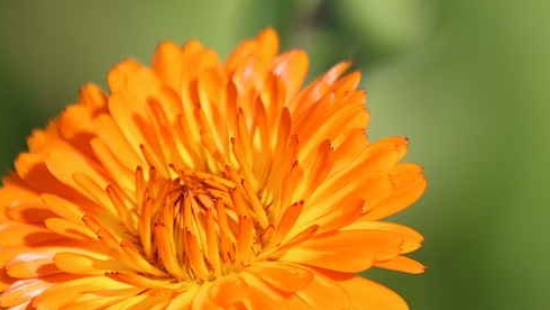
**Question:** For my lab report, what is the width of the flower center?
**Answer:** 1.7 cm.

**Question:** So how far away from us is the flower center in this picture?
**Answer:** 17.6 cm.

